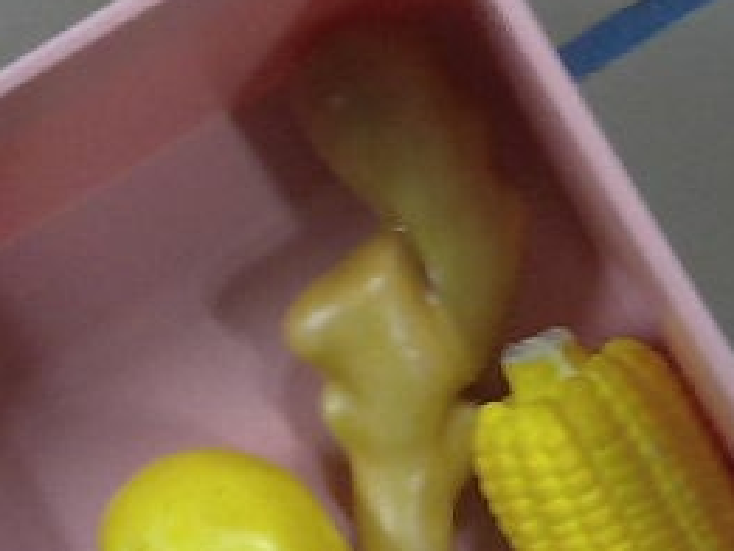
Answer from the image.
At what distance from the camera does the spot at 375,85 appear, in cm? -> Approximately 29 centimeters.
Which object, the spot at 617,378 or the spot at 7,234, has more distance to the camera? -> The spot at 7,234.
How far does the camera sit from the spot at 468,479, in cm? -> Approximately 32 centimeters.
